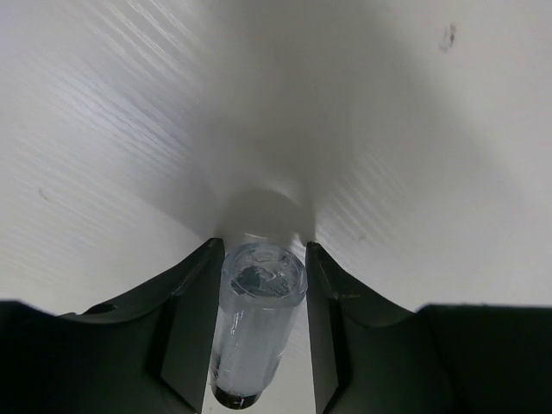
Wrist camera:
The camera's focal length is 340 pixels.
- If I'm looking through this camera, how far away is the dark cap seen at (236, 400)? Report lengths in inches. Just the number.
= 6.2
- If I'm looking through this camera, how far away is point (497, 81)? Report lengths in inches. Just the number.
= 4.5
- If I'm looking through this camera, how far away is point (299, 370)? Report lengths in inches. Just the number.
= 8.4
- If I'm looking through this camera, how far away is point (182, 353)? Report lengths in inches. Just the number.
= 3.3
